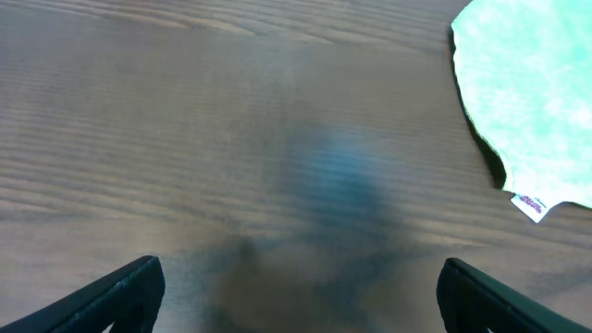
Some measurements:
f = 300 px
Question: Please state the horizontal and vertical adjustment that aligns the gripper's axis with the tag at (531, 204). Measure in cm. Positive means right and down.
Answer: 16.7, 4.5

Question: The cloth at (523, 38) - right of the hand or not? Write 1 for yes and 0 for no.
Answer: 1

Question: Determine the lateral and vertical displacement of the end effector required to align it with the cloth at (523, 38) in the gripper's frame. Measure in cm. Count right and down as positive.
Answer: 23.2, -5.7

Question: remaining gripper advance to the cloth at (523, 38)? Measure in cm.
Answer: 26.3

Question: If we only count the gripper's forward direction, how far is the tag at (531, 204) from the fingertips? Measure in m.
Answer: 0.108

